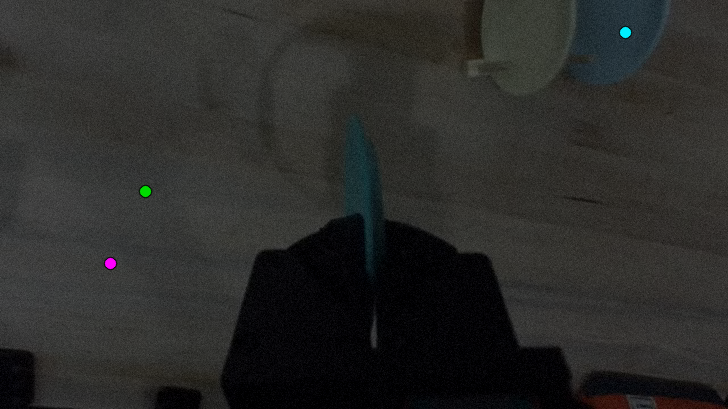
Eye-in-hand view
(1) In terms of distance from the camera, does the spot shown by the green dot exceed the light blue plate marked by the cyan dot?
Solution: Yep.
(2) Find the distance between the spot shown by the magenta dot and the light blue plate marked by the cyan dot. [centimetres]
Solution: 51.6 cm.
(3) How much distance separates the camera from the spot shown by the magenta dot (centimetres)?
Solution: 42.2 cm.
